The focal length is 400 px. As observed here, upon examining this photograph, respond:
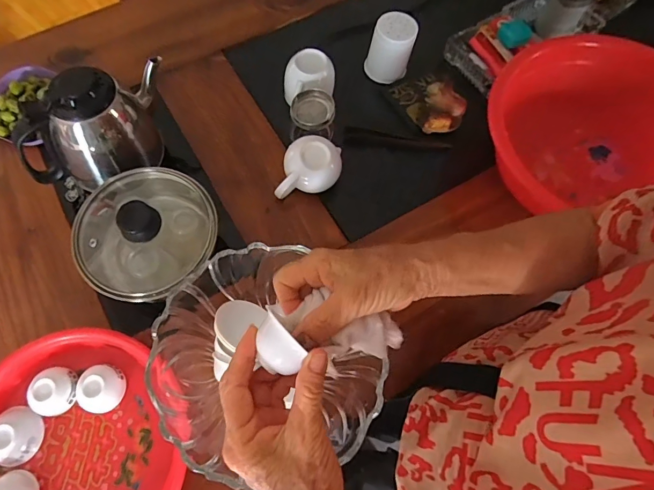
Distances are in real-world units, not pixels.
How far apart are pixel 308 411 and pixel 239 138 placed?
448 millimetres

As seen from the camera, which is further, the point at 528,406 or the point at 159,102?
the point at 159,102

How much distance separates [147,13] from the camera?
0.666 metres

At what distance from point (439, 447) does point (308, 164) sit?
34.9cm

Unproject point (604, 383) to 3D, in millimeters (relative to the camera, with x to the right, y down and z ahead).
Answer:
(154, 77, 244)

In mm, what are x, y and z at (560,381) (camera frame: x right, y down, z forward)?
(143, 85, 268)

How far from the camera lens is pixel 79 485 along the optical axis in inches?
16.43

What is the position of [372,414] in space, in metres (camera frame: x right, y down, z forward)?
(0.041, 0.161, 0.390)

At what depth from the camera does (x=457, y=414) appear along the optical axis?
1.244 ft

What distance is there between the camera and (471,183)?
593mm

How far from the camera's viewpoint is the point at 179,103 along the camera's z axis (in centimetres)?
61.5

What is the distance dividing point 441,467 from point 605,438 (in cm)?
17.6

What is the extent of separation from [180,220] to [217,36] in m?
0.410

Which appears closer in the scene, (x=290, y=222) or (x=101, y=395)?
(x=101, y=395)

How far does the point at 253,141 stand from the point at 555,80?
1.446 ft

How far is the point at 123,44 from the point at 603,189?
2.532 feet

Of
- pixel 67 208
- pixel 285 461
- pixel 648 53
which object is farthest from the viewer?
pixel 648 53

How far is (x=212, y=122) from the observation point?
0.609m

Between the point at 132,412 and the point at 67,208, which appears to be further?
the point at 67,208

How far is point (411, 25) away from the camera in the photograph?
613mm

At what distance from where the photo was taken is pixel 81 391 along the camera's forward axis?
42.8 centimetres

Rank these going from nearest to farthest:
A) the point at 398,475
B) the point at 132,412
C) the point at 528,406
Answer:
the point at 528,406 < the point at 398,475 < the point at 132,412

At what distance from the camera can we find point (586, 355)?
0.257 meters
